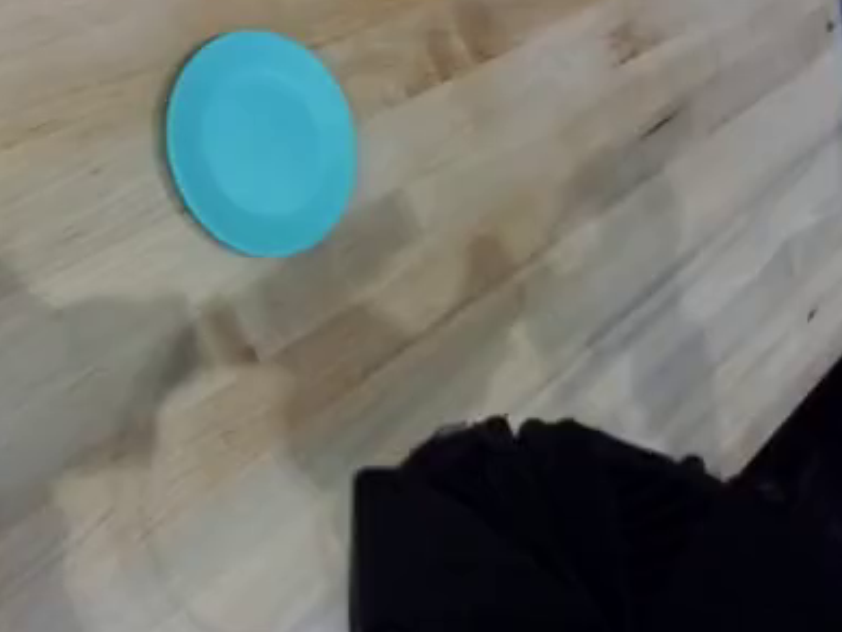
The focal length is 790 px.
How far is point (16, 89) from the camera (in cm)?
34.6
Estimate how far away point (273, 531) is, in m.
0.447
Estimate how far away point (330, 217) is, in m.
0.440
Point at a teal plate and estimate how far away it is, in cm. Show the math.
Position in the image: (260, 120)
Edges: (261, 33), (261, 256)
Size in pixels = 256 - 33 = 223 px
Physical size: about 11.4 cm
Distance from the camera = focal length * physical size / size in pixels = 790 * 11.4 / 223 = 40.4 cm
